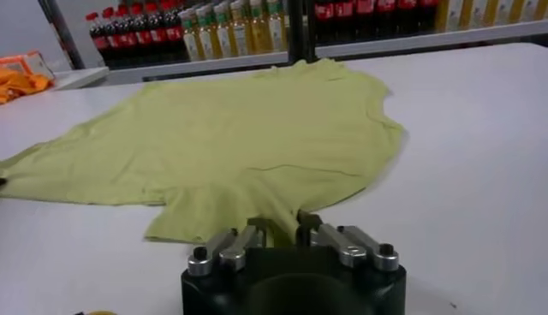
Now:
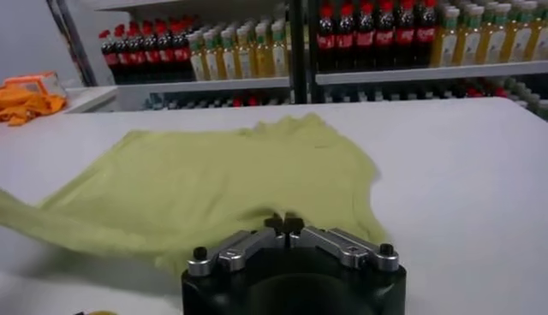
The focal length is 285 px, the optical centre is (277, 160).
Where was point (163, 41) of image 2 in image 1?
[154, 20]
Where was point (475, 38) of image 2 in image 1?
out of view
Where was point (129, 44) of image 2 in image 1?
[119, 25]
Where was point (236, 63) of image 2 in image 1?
[231, 40]
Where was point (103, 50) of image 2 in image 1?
[91, 33]
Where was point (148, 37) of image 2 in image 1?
[138, 17]
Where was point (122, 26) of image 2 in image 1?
[110, 8]
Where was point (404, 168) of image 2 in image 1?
[424, 108]
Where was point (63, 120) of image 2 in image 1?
[50, 97]
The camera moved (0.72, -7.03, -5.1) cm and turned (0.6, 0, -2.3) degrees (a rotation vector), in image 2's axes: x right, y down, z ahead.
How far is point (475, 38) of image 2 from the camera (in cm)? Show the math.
Same point in image 1: out of view, so can't triangulate
Depth by eye ≈ 97.9 cm
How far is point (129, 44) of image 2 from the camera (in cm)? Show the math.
Same point in image 1: (119, 25)
Lens distortion: small
Corrected for the turn = (119, 25) rotated by (-0.6, 0, 2.3) degrees = (125, 22)
Parallax in y = 22 - 44 = -22 px
Pixels from centre = 22 - 160 = -138 px
Depth = (focal length · move down - pixels from centre · move ahead) / parallax = (285 · (-7.03) - (-138) · (-5.1)) / (-22) = (-2003.55 - 703.8) / (-22) = -2707.35 / (-22) = 123.1 cm
